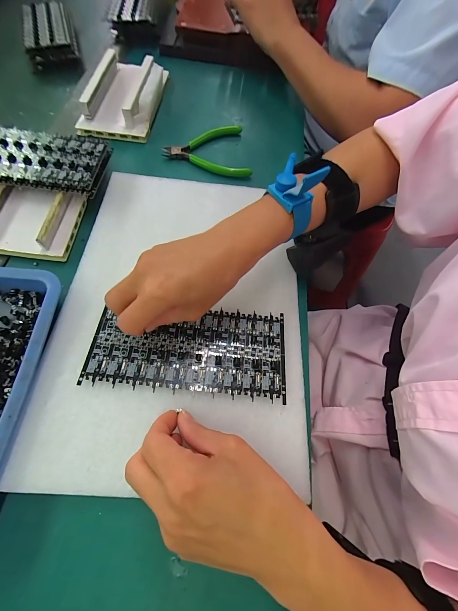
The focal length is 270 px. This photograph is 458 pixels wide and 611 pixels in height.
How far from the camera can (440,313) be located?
18.4cm

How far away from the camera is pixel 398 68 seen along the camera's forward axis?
0.302 meters

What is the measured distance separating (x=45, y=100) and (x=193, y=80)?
229 mm

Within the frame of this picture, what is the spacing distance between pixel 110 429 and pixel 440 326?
0.248m

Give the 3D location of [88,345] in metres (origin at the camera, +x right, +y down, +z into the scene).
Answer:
(-0.118, 0.034, 0.222)

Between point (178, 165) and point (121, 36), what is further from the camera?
point (121, 36)

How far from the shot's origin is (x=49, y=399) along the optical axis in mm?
201

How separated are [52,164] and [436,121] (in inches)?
13.93

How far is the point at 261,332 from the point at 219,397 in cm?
6.8

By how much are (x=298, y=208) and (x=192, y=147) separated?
22.7 cm

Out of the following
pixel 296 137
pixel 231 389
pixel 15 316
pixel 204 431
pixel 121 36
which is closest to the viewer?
pixel 204 431

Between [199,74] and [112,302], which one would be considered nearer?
[112,302]

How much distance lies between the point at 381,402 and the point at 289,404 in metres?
0.140

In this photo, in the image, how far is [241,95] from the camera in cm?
42.6

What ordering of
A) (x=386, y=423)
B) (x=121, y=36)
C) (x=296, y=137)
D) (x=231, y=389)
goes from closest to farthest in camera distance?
(x=231, y=389)
(x=386, y=423)
(x=296, y=137)
(x=121, y=36)

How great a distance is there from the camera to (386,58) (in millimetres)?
309

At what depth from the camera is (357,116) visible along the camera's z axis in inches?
13.49

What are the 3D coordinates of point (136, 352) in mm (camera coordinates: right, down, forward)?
(-78, 39, 223)

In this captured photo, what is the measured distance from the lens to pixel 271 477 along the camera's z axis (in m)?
0.154

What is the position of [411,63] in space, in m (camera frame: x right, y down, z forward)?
(0.204, -0.271, 0.296)

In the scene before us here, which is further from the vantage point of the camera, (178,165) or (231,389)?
(178,165)

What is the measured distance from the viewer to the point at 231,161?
380 mm

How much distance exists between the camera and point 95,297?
0.798 feet
